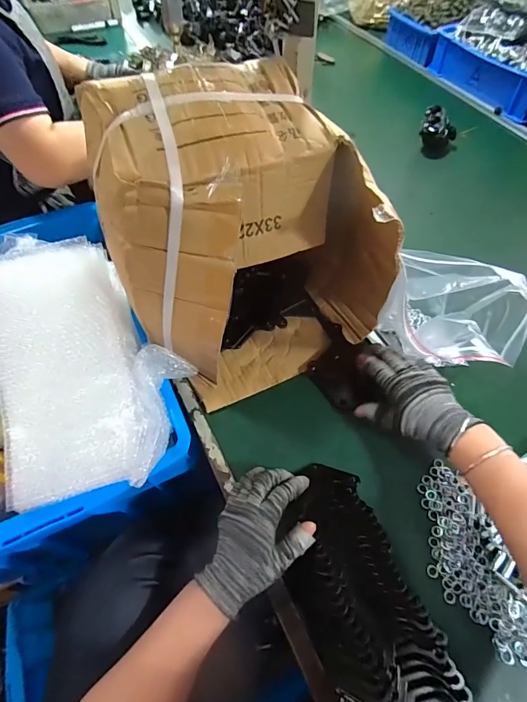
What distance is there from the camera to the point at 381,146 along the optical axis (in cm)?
89.1

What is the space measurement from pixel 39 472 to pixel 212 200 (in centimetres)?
36.2

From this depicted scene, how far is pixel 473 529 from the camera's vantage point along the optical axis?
1.442 feet

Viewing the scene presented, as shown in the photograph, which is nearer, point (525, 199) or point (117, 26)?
point (525, 199)

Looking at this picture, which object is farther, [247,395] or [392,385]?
[247,395]

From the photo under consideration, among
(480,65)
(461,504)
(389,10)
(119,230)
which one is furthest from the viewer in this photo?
(389,10)

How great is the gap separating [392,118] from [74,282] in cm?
90.4

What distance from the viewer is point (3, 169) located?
0.796 metres

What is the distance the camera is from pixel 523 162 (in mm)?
836

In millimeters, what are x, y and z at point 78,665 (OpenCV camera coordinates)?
(-182, 311, 373)

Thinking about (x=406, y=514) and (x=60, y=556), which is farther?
(x=60, y=556)

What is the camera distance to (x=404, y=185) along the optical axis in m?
0.799

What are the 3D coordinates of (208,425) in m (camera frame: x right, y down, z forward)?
(-0.075, 0.101, 0.514)

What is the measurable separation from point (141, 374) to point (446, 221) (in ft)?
2.162

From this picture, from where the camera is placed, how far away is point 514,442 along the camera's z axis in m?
0.497

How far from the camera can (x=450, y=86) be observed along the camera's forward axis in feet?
3.286

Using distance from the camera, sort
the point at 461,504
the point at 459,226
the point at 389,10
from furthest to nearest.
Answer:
the point at 389,10
the point at 459,226
the point at 461,504

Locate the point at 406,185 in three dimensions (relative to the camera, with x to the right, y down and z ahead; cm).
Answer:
(30.2, -35.0, 79.8)

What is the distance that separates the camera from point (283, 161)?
0.378m

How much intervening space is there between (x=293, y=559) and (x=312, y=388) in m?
0.223

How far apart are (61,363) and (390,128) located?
0.928 m

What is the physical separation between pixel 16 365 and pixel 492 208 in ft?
2.898

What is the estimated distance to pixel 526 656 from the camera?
38.2 cm
